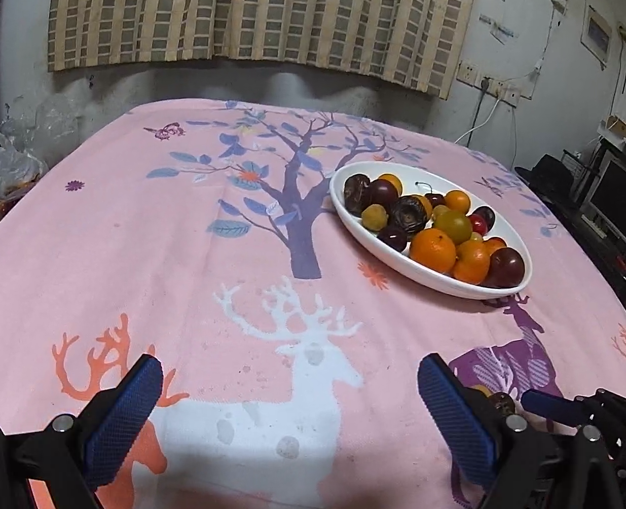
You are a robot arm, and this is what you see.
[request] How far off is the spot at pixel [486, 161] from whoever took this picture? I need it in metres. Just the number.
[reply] 0.679
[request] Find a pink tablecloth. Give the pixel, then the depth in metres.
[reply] [193, 252], 0.250 m
